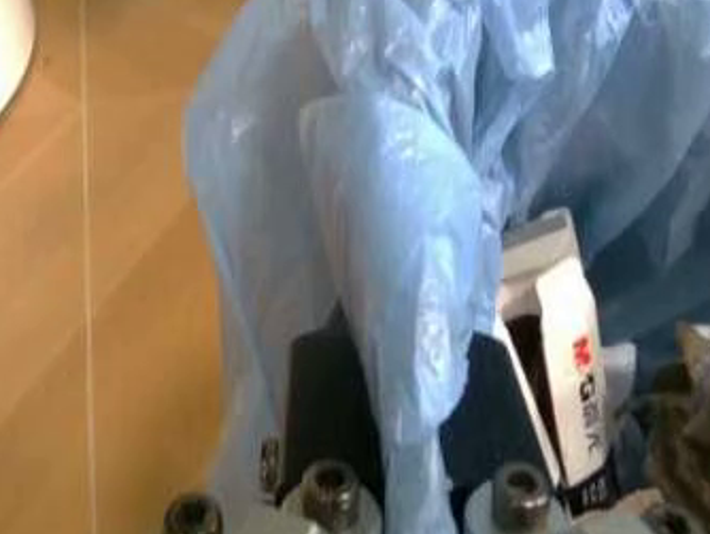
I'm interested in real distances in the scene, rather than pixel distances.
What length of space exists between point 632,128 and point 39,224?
1.651ft

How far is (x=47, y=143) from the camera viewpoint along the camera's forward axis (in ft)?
2.021

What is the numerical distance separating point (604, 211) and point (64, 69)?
591 mm

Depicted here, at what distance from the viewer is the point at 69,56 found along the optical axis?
0.678 m

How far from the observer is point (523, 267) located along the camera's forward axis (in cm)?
19.0

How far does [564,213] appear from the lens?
0.651 feet

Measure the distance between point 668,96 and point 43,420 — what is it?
0.437 meters

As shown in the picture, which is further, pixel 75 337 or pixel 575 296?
pixel 75 337

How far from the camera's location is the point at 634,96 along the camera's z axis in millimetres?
200

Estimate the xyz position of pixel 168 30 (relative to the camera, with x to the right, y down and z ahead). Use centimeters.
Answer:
(-19.3, -18.3, 71.5)

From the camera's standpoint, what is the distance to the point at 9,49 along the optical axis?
619 mm

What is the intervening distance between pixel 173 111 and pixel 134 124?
0.037 metres

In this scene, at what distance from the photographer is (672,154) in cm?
20.8

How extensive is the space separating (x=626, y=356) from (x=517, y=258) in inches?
3.23

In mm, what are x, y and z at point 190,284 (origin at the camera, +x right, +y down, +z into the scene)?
(-134, 10, 554)

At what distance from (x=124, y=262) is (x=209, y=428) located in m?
0.141

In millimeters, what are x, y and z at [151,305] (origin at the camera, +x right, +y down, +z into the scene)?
(-161, 23, 540)

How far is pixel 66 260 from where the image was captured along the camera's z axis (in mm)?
553

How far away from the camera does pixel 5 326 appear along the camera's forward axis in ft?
1.693
